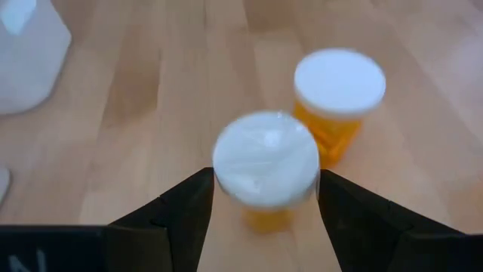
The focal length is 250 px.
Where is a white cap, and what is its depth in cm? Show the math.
Location: (266, 153)
Edges: (215, 171), (317, 149)
Span in the image = √((317 - 215)² + (171 - 149)²) = 104 px
True span ≈ 4.2 cm
Distance from the camera = focal length · true span / span in the image = 250 · 4.2 / 104 = 10.1 cm
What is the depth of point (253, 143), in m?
0.102
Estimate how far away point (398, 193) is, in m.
0.153
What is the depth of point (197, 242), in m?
0.081
